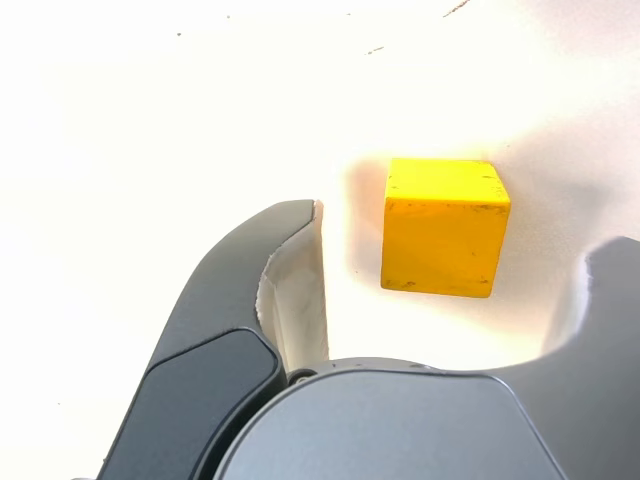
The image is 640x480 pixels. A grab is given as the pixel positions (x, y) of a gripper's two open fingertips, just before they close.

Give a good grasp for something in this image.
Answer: [[360, 203], [520, 215]]

